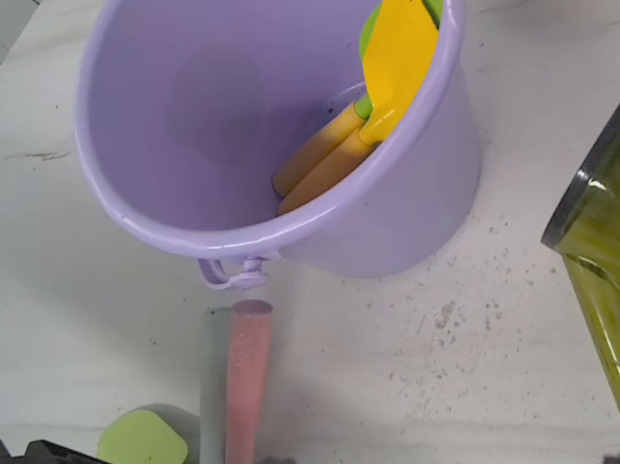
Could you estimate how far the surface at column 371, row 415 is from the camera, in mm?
388
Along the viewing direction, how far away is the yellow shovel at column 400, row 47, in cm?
30.4
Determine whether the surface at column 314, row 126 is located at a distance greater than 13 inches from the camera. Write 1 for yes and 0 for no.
1
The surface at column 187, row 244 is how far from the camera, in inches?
10.3
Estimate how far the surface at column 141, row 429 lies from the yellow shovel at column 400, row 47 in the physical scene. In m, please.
0.313
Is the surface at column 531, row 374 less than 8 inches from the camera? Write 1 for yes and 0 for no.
0
